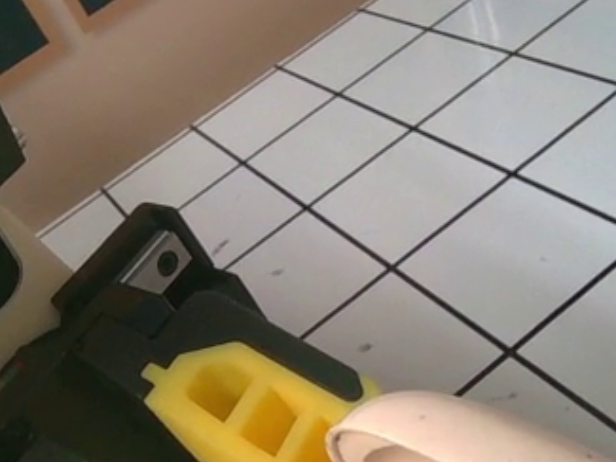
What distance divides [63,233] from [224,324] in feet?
1.75

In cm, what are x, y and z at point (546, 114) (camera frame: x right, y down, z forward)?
(15.9, -7.7, 51.7)

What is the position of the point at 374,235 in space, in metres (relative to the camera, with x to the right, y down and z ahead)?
(0.042, 0.004, 0.489)

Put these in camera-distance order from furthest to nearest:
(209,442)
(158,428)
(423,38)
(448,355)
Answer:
(423,38), (448,355), (158,428), (209,442)

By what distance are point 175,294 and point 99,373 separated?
0.04 m

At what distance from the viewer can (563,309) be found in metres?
0.40

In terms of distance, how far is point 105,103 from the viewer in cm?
71.9

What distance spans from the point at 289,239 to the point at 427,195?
97mm

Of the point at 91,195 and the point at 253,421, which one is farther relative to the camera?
the point at 91,195

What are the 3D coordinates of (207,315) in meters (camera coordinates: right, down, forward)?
(-0.019, 0.016, 0.142)

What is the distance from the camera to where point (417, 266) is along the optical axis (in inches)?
17.90

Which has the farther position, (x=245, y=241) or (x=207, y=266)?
(x=245, y=241)

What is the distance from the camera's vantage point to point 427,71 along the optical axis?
0.61 metres

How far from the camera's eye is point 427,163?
525 mm

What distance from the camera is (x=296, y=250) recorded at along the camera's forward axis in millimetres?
507

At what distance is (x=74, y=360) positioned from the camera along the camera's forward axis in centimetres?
14.5

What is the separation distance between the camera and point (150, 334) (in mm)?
141

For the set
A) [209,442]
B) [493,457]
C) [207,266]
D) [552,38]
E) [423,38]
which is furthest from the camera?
[423,38]

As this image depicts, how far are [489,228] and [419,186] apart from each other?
0.227ft

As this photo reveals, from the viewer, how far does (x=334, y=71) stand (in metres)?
0.67

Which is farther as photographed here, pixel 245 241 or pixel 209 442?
pixel 245 241

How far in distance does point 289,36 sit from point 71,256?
34.0cm

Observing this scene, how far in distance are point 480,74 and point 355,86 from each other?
0.351ft
